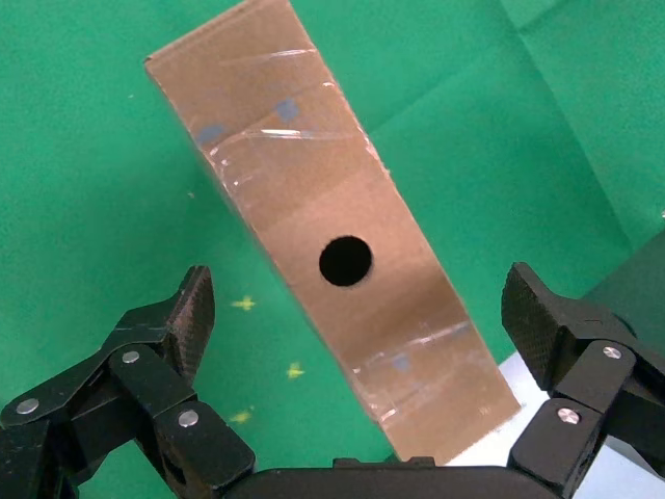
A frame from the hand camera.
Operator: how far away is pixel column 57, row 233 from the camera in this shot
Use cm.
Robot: 36
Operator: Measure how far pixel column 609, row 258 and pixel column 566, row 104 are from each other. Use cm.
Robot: 17
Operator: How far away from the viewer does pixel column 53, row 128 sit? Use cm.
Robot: 35
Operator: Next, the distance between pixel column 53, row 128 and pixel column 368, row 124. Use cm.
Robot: 26
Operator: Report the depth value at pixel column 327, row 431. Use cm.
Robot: 44
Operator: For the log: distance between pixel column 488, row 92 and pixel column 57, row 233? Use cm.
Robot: 40
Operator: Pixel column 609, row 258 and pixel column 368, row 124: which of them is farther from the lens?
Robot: pixel column 609, row 258
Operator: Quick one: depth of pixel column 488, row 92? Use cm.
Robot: 44
